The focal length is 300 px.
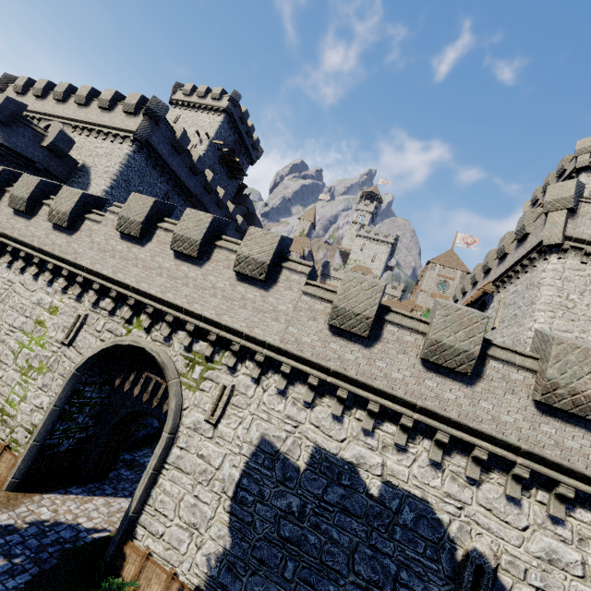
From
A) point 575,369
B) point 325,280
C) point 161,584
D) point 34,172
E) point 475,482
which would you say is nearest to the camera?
point 575,369

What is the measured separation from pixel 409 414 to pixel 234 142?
46381 millimetres

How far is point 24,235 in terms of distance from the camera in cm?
1420

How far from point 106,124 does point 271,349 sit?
27328 mm

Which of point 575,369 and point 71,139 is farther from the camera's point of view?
point 71,139

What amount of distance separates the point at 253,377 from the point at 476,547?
7.63m

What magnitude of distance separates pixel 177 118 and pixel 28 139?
24498 mm

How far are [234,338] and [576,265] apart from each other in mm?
18793

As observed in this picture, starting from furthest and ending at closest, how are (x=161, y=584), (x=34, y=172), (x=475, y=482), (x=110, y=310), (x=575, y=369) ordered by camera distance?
(x=34, y=172) → (x=110, y=310) → (x=161, y=584) → (x=475, y=482) → (x=575, y=369)

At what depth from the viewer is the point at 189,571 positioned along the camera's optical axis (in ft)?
29.3

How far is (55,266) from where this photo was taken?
13516 millimetres

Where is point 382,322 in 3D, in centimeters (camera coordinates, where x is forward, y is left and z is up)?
(956, -282, -88)

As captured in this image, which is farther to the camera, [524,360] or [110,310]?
[110,310]

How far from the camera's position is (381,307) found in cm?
975

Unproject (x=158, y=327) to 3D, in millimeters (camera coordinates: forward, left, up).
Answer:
(11703, 5431, -1262)

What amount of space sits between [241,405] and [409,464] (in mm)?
5516

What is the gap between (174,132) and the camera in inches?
1065

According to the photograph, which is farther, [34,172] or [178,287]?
[34,172]

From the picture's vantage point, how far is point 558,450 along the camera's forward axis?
302 inches

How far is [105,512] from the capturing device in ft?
38.2

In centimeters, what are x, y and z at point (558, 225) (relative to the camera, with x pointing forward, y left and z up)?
(1662, -1478, 392)

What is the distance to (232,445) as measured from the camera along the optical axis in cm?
977

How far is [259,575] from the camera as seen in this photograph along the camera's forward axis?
336 inches
